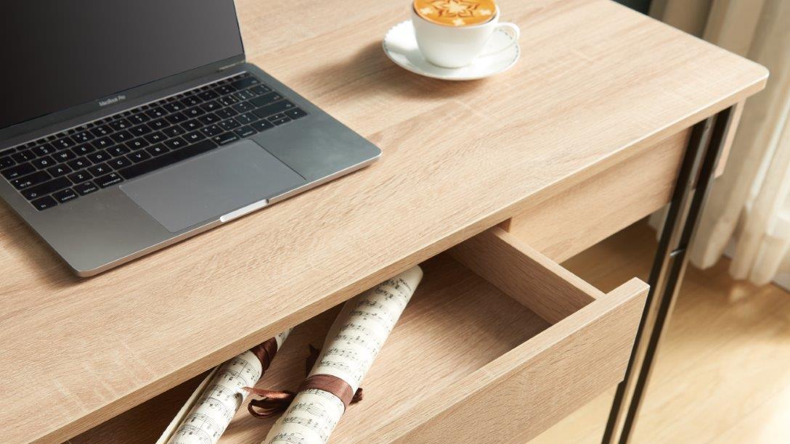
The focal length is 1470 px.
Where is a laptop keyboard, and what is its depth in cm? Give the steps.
Location: (141, 139)
Opposite edges: (2, 175), (289, 100)
Span in the image = √((289 − 2)² + (175 − 100)²) = 297 px
Physical span ≈ 25.5 cm
Depth = focal length × physical span ÷ span in the image = 1470 × 25.5 ÷ 297 = 126.2 cm
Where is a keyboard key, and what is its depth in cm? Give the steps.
Location: (168, 159)
Opposite edges: (98, 183), (215, 143)
Span in the image = √((215 − 98)² + (183 − 143)²) = 124 px
Physical span ≈ 10.5 cm
Depth = focal length × physical span ÷ span in the image = 1470 × 10.5 ÷ 124 = 124.5 cm
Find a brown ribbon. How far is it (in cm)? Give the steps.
Location: (314, 381)
Opposite edges: (248, 403), (362, 389)
Span in the image = √((362 − 248)² + (403 − 389)²) = 115 px
Physical span ≈ 9.4 cm
Depth = focal length × physical span ÷ span in the image = 1470 × 9.4 ÷ 115 = 120.2 cm
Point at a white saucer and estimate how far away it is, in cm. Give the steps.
Location: (472, 72)
Opposite edges: (384, 49), (518, 60)
Span in the image = √((518 − 384)² + (60 − 49)²) = 134 px
Physical span ≈ 12.7 cm
Depth = focal length × physical span ÷ span in the image = 1470 × 12.7 ÷ 134 = 139.3 cm
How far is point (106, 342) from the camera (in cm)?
109.9
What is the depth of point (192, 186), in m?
1.223
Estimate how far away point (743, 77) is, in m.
1.379
